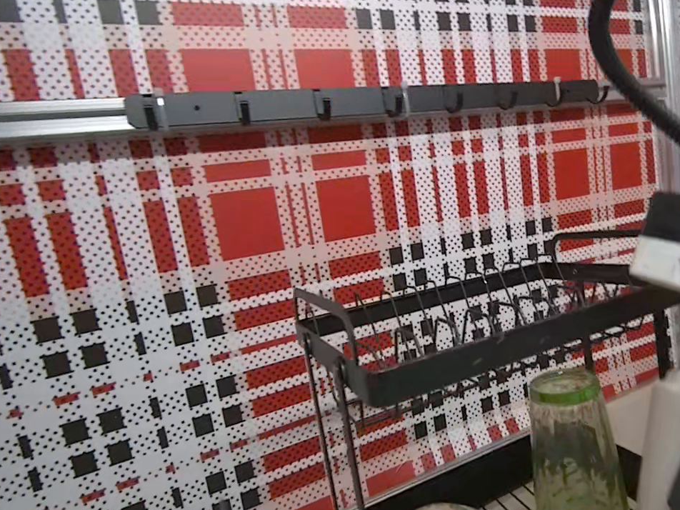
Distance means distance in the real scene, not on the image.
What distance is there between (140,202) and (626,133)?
69.5 cm

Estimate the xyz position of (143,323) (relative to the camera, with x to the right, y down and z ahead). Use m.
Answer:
(-0.194, 0.069, 0.578)

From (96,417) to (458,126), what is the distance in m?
0.522

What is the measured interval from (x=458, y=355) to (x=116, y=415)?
0.452 m

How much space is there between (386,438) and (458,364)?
17.78 inches

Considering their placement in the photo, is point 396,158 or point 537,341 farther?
point 396,158

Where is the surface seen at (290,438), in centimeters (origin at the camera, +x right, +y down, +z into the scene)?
(-5.3, 21.2, 62.4)

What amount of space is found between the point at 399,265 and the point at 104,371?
1.105 feet

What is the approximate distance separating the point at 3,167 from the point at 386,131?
37.6 cm

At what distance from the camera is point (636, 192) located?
720mm

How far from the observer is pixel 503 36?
2.145ft

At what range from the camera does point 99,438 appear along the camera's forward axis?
574 mm

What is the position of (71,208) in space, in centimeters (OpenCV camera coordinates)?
(-24.7, -4.1, 55.5)

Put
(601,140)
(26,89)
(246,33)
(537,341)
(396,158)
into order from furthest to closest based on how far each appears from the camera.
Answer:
(601,140) → (396,158) → (246,33) → (26,89) → (537,341)

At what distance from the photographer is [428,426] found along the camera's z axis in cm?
67.0

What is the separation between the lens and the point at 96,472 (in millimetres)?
575

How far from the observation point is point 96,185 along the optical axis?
558 millimetres

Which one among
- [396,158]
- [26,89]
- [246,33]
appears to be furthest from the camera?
[396,158]

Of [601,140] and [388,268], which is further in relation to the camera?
[601,140]

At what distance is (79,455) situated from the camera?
57.1cm

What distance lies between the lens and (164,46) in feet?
1.845

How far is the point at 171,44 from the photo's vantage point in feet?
1.849

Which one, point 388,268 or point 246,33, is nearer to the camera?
point 246,33
